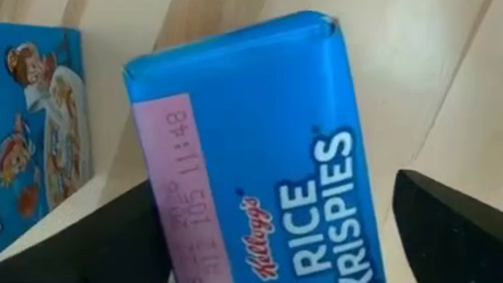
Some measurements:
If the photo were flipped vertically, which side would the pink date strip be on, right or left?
Left
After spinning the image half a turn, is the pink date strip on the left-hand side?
No
